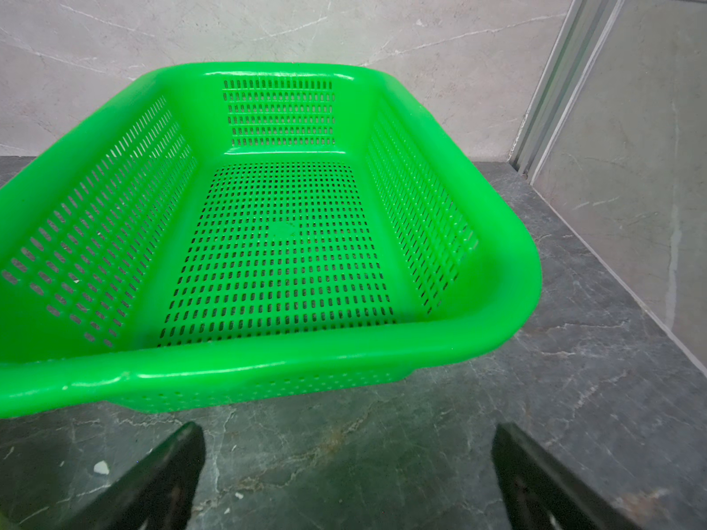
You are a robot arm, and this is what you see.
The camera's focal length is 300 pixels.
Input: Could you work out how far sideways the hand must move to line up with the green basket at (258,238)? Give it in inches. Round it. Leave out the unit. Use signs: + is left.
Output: 3
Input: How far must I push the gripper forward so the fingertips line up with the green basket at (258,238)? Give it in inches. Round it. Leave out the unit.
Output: 7
